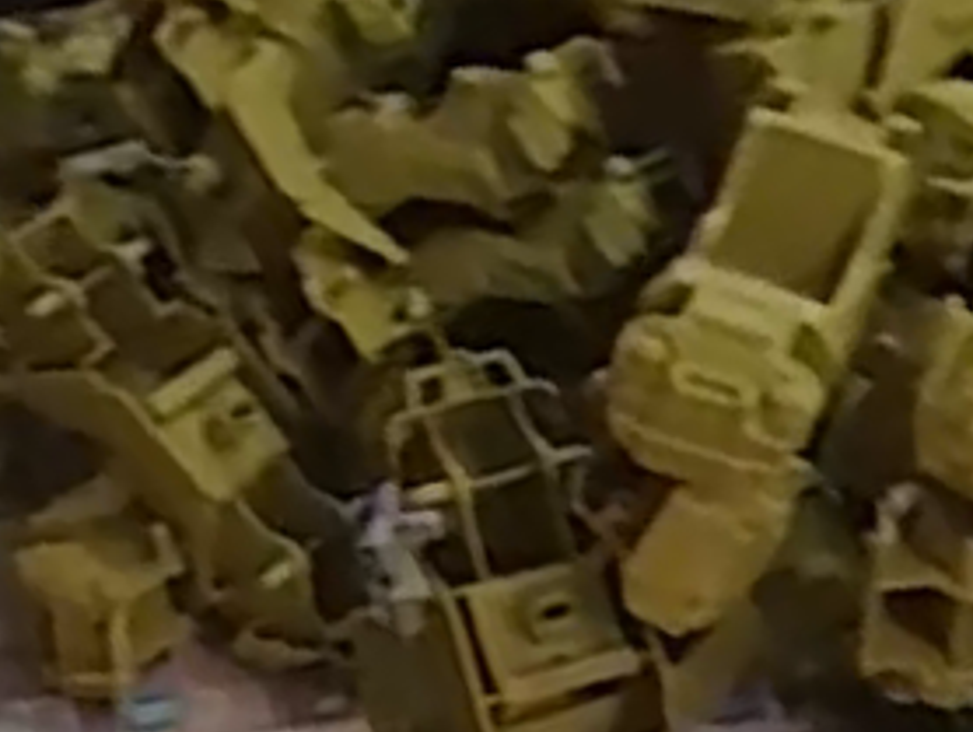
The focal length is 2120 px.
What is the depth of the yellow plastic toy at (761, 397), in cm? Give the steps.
Opposite edges: (824, 107), (635, 616)
Physical span ≈ 15.7 cm
Span in the image = √((824 - 635)² + (616 - 107)²) = 543 px
Depth = focal length × physical span / span in the image = 2120 × 15.7 / 543 = 61.3 cm
